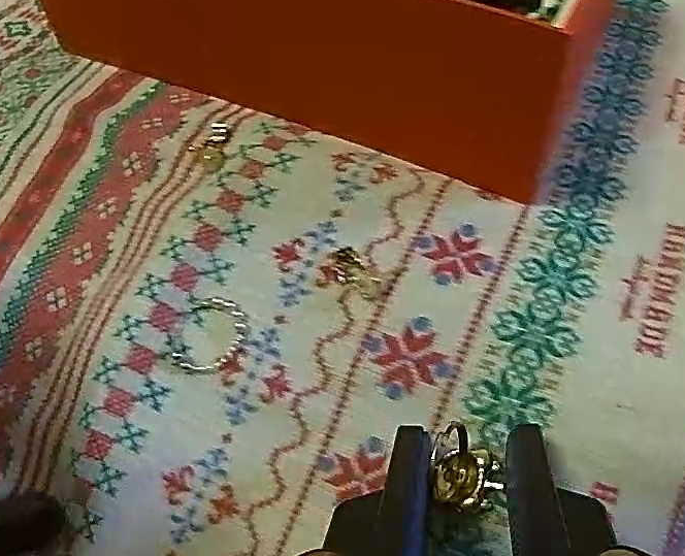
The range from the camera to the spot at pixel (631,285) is 5 inches.
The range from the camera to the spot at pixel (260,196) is 6 inches.
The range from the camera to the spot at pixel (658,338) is 5 inches.
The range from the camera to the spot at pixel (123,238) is 6 inches.
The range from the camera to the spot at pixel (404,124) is 6 inches.
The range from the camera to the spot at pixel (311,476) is 5 inches.
